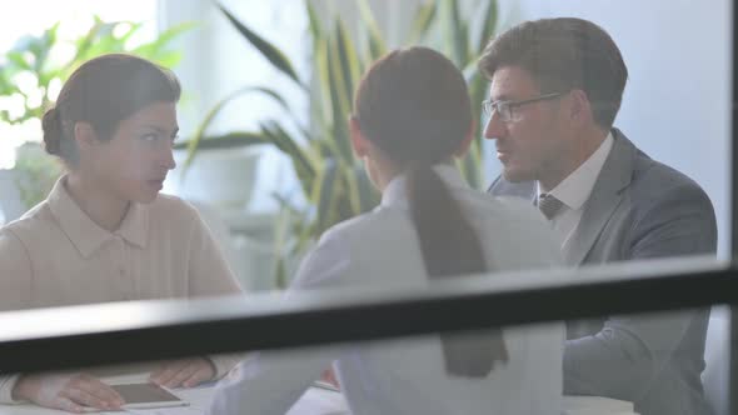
how long the eyeglasses at pixel 512,106 is?
A. 0.29 metres
B. 0.15 metres
C. 0.54 metres
D. 1.02 metres
B
